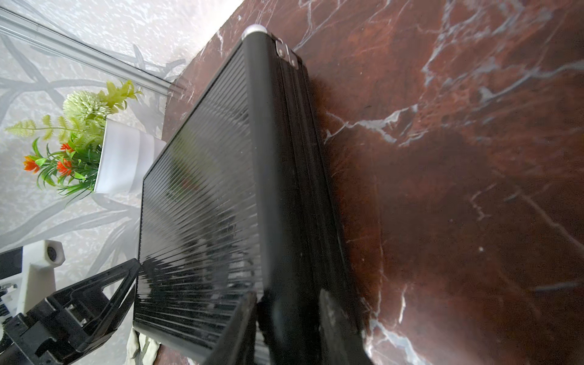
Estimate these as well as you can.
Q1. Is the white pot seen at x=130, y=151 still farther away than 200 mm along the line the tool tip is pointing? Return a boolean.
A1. True

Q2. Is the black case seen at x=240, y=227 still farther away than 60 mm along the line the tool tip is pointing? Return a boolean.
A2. False

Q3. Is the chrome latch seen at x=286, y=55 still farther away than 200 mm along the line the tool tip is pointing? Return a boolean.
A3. False

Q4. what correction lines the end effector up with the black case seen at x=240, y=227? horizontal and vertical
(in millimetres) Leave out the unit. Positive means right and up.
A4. (-28, +11)

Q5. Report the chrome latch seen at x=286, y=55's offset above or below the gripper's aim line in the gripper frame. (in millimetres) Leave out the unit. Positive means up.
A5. +99

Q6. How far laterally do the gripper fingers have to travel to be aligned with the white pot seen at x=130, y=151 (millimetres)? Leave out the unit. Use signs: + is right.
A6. -269

